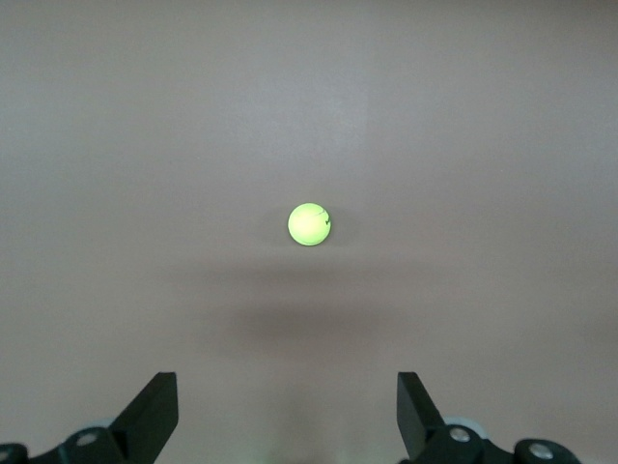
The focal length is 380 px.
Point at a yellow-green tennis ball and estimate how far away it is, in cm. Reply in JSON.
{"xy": [309, 224], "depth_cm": 54.7}
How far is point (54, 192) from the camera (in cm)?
56.5
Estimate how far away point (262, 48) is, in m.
0.527
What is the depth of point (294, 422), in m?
0.644
